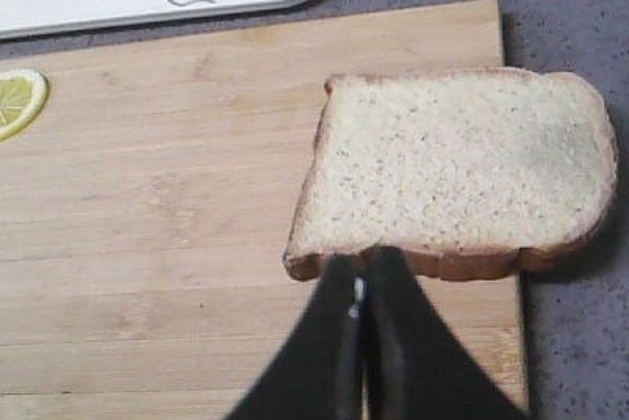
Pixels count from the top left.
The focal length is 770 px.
width of the bread seen at 479,171 in scene:
13.4cm.
depth at the bread seen at 479,171:
33.5cm.
